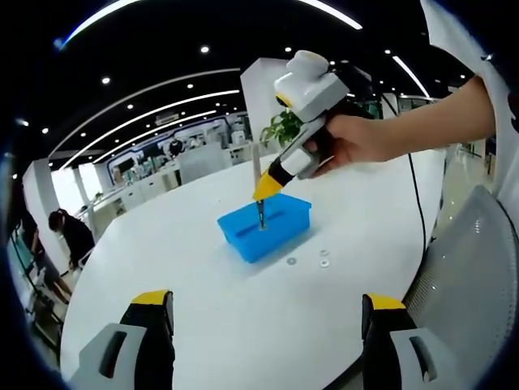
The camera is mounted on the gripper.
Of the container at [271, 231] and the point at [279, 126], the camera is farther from the point at [279, 126].
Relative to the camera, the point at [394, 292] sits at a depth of 17.3 centimeters.
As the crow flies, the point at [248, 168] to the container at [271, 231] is 75.4 centimeters.
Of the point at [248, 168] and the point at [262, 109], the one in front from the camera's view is the point at [248, 168].
